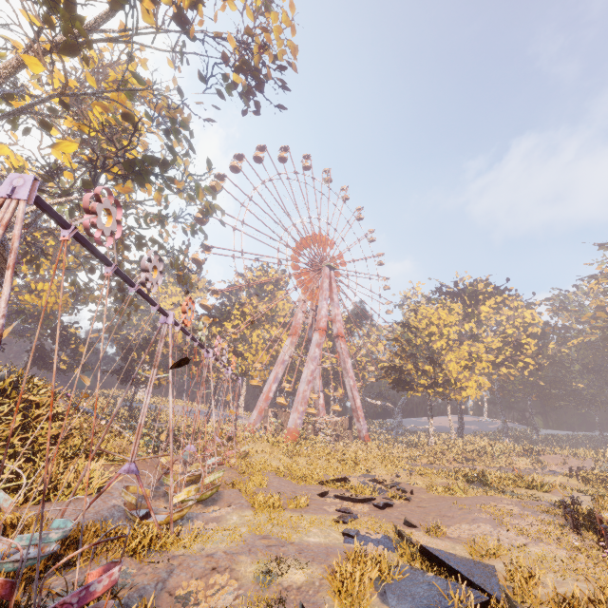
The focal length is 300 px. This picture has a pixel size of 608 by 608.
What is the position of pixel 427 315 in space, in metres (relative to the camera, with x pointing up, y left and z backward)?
(-1.61, -16.84, -41.28)

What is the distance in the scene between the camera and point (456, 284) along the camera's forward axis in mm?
63844

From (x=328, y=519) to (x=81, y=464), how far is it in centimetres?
1085

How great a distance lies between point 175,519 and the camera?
9.24m

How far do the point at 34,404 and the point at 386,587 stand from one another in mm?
14930

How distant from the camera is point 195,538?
815 cm

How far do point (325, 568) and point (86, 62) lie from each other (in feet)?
65.1

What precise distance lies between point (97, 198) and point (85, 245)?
3.34 ft

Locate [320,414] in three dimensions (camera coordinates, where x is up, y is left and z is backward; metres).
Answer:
(-18.18, -2.73, -49.94)

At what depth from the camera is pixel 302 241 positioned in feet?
170

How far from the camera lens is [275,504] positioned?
11.2m

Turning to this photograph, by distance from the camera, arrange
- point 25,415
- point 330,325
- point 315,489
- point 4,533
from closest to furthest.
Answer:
1. point 4,533
2. point 25,415
3. point 315,489
4. point 330,325

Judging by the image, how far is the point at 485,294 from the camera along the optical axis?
2239 inches

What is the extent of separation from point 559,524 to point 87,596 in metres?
15.0

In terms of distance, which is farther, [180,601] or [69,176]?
[69,176]

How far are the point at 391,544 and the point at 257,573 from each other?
4274mm

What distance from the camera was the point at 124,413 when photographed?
42125 mm

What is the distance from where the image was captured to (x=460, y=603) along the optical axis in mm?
5750

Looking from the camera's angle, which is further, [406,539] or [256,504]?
[256,504]

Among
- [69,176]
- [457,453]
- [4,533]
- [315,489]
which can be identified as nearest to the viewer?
[4,533]

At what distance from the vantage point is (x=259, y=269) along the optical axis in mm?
78125

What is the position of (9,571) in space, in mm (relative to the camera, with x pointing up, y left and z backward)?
(-5182, 5716, -5891)

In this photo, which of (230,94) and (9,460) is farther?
(230,94)
